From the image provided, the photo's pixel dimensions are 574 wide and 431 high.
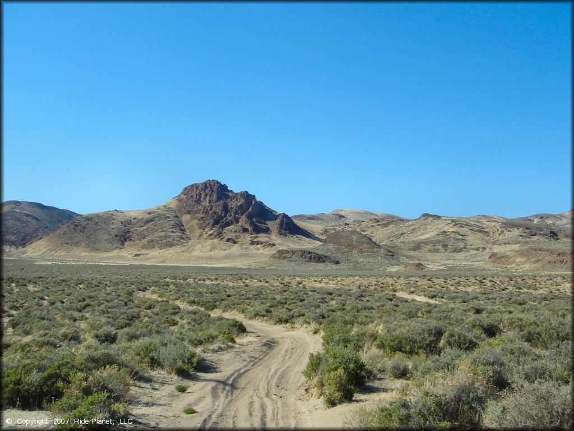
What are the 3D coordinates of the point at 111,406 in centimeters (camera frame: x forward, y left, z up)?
(630, 323, -350)

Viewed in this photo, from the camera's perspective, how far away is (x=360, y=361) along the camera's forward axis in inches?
333

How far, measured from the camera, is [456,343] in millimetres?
10617

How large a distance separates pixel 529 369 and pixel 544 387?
1.34 metres

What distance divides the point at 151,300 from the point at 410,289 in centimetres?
2500

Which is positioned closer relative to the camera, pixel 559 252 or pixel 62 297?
pixel 62 297

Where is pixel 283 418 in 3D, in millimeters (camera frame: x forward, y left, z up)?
(7047, 63, -4167)

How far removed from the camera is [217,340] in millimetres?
13266

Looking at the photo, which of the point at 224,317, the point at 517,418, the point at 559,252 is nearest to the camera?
the point at 517,418

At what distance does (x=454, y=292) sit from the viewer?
31969 mm

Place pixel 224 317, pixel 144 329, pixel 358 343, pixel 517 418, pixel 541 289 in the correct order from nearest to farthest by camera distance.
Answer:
pixel 517 418
pixel 358 343
pixel 144 329
pixel 224 317
pixel 541 289

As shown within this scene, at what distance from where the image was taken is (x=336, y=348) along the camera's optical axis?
9.23 m

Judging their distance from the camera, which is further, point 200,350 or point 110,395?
point 200,350

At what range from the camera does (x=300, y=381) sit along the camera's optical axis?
31.7ft

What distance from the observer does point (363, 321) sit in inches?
611

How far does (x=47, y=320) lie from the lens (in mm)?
16188

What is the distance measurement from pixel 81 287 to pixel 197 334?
81.3ft

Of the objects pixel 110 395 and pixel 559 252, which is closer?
pixel 110 395

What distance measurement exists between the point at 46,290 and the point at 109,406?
2740 centimetres

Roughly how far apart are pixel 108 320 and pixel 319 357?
1101 centimetres

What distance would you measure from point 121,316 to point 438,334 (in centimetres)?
1442

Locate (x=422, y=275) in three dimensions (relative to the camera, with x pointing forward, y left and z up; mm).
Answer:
(53375, -21083, -9385)

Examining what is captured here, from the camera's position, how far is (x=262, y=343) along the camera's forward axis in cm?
1407
